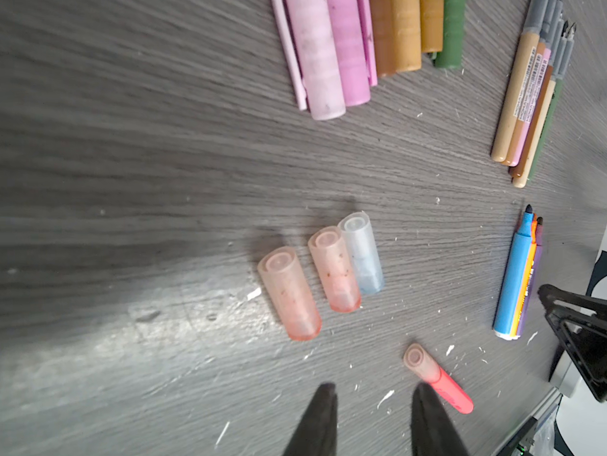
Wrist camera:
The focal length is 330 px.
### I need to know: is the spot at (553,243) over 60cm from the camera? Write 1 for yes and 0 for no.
0

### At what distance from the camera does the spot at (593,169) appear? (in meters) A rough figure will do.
0.37m

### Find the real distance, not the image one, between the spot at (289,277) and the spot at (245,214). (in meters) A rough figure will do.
0.03m

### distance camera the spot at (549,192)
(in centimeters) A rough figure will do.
30cm

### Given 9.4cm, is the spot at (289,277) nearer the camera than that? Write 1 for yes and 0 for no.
0

